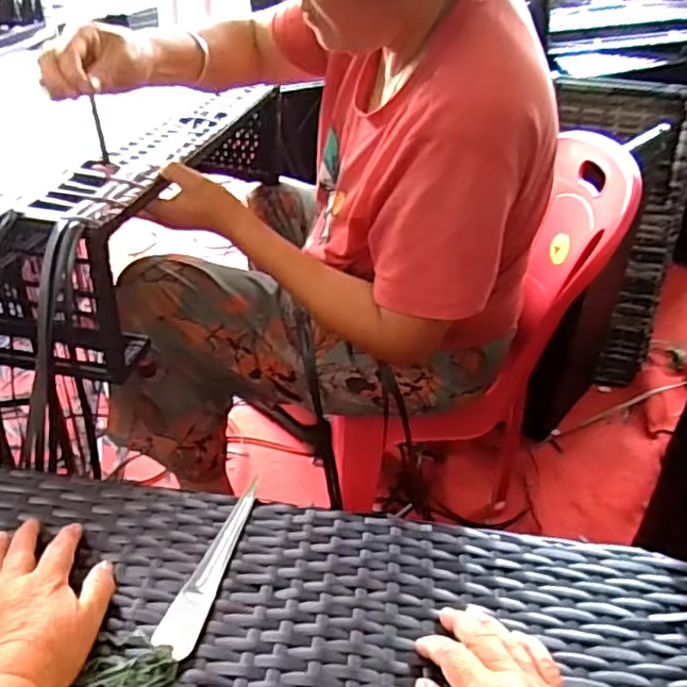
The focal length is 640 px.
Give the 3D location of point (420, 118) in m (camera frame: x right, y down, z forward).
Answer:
(0.073, -0.214, 0.608)

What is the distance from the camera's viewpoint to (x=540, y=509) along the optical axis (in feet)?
3.83

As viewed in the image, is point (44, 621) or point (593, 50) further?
point (593, 50)

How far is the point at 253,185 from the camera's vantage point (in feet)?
4.03

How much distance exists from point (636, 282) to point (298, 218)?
0.80 metres

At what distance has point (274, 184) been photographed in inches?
48.11

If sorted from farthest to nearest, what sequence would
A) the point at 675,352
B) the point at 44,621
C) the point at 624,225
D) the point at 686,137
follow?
the point at 675,352 → the point at 686,137 → the point at 624,225 → the point at 44,621

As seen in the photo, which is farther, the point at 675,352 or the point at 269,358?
the point at 675,352

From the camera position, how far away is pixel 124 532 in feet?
1.71

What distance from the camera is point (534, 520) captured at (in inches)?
45.22

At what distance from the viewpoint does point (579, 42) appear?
2.01 meters

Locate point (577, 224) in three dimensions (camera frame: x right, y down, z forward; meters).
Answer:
(0.352, -0.178, 0.960)

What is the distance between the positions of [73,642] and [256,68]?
0.73m

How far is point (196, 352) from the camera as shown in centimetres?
87.2

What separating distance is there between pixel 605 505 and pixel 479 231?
0.75 metres

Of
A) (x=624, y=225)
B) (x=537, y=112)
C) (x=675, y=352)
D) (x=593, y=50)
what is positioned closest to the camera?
(x=537, y=112)

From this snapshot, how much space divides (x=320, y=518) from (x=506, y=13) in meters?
0.52

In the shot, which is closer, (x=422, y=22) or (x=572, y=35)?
(x=422, y=22)

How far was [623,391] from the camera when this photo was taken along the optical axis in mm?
1446

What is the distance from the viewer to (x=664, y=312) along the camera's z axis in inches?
73.26

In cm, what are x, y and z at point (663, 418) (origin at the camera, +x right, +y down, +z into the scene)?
(66.8, 15.7, 133.6)

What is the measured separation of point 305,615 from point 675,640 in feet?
0.88

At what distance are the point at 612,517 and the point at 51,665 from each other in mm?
1002
